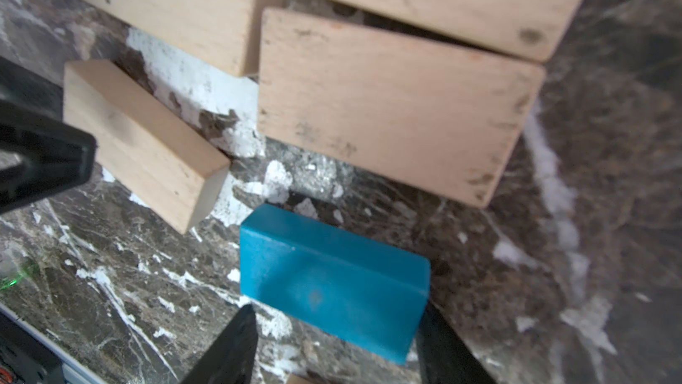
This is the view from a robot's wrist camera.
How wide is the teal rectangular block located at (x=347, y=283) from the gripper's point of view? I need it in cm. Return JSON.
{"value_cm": 3}
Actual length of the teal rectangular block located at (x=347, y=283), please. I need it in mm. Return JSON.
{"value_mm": 60}
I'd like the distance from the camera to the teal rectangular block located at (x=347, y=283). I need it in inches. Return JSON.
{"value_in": 3}
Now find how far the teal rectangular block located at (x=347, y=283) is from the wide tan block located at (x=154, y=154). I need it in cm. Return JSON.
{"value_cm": 7}
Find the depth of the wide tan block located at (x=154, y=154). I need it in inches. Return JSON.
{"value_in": 4}
